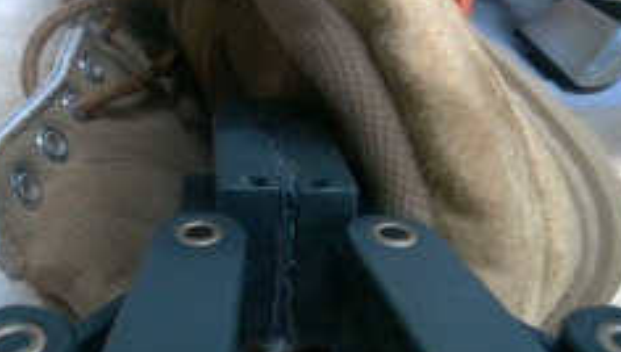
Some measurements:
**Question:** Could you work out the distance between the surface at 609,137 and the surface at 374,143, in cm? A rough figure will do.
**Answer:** Approximately 29 centimetres.

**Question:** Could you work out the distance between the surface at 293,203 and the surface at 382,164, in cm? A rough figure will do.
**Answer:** Approximately 2 centimetres.

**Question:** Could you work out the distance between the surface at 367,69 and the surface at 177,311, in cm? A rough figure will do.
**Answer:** Approximately 5 centimetres.

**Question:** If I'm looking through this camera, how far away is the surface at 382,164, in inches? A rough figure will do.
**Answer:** The camera is 4 inches from the surface at 382,164.

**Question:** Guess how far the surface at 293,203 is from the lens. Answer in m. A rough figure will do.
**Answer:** About 0.08 metres from the camera.

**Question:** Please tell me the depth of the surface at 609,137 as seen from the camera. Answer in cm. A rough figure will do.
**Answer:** About 34 centimetres from the camera.

